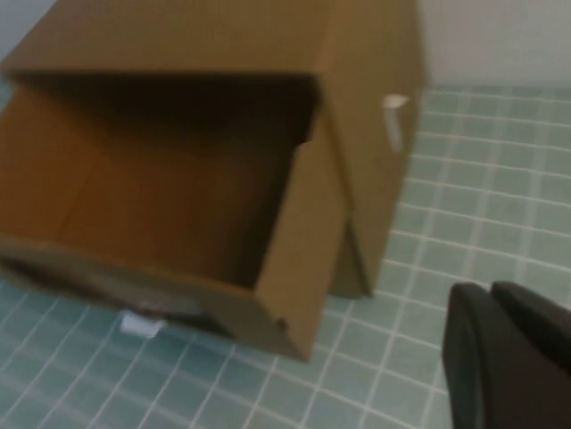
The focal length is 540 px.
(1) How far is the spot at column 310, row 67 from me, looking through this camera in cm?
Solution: 35.0 cm
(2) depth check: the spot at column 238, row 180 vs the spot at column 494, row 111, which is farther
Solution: the spot at column 494, row 111
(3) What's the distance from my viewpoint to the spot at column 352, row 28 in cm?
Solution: 40.1 cm
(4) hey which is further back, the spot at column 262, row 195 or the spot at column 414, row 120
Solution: the spot at column 414, row 120
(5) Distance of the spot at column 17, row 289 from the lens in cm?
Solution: 67.1 cm
